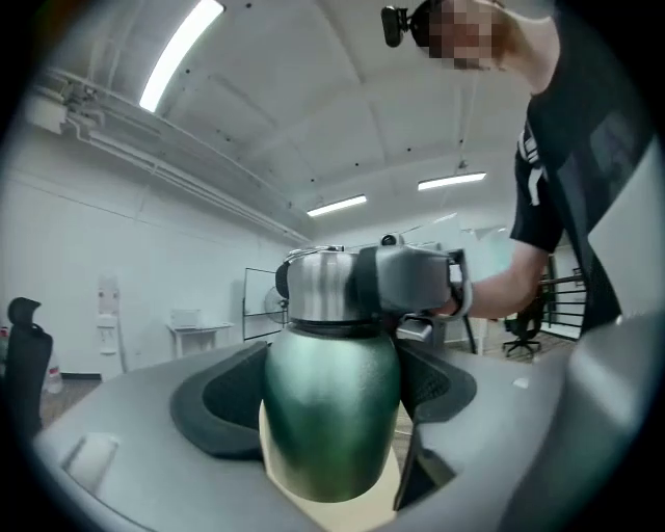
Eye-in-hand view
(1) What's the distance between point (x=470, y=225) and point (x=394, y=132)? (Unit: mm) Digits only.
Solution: 2626
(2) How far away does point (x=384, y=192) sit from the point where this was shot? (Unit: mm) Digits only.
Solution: 3633
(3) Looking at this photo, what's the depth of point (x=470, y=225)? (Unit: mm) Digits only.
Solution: 2871
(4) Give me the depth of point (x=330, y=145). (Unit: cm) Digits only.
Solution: 241.7
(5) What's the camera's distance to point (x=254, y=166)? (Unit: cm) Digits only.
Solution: 269.5
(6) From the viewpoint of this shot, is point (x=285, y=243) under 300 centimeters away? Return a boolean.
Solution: false
